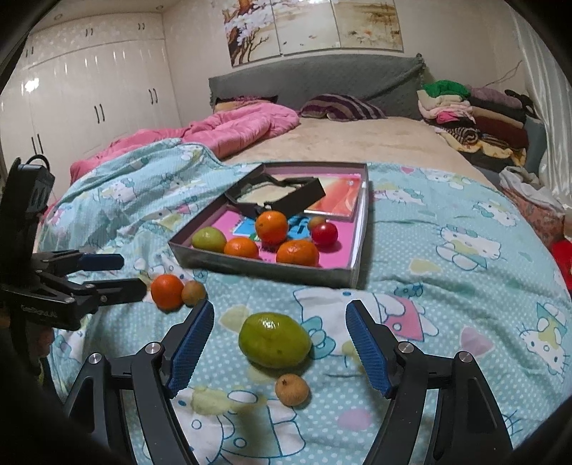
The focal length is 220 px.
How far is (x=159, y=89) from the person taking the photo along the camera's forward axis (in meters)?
1.984

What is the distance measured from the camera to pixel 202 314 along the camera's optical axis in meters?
0.099

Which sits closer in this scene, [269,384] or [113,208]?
[269,384]

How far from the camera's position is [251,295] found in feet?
0.657

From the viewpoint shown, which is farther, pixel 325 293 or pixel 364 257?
pixel 364 257

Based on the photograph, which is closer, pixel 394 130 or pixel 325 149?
pixel 325 149

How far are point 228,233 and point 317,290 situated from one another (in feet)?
0.571

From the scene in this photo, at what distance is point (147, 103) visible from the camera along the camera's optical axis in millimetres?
1902

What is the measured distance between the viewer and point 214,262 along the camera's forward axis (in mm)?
231

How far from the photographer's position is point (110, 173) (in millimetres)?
427

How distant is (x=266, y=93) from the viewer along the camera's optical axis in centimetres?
177.8

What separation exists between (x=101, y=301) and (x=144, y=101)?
292.2 cm

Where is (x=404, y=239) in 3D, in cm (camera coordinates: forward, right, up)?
(23.2, 14.4, 0.7)

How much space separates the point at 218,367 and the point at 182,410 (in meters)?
0.049

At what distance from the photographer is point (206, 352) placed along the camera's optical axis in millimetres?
165

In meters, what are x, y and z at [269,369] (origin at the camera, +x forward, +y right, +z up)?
(0.149, -0.010, -0.094)

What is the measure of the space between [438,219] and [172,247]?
36.5cm

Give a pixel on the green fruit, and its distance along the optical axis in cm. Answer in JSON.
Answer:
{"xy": [274, 339], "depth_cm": 14.0}
